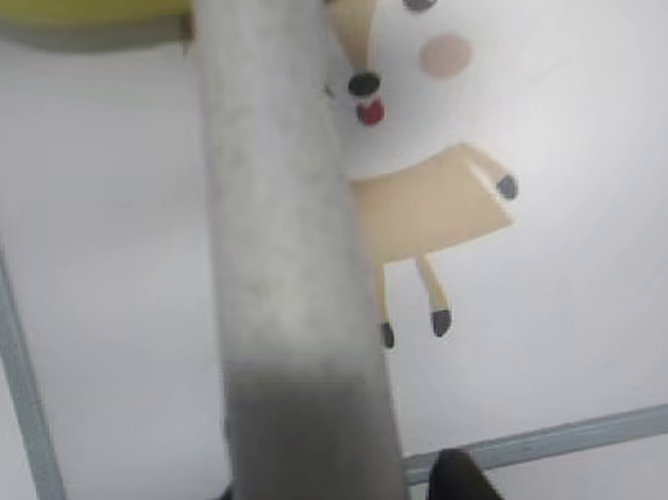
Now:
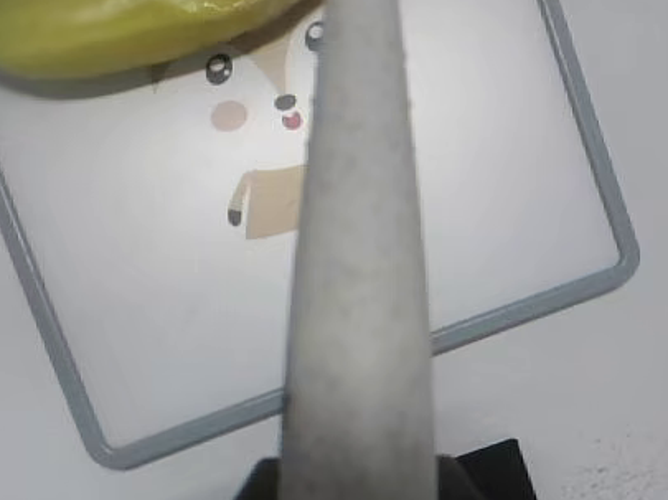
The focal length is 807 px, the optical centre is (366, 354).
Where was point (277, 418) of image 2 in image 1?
out of view
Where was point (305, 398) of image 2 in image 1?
moved
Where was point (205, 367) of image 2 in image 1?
[209, 436]
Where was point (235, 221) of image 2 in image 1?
hidden
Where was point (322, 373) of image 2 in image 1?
moved
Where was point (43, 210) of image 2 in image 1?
[20, 200]
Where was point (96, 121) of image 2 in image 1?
[101, 86]
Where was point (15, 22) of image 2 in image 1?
out of view
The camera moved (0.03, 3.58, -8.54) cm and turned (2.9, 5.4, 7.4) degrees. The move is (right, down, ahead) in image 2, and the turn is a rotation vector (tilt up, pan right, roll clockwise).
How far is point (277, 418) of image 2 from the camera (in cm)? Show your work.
Same point in image 1: out of view, so can't triangulate
Estimated depth ≈ 30.8 cm
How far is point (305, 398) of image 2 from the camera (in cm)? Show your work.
Same point in image 1: it moved, so can't triangulate
Estimated depth ≈ 9.2 cm
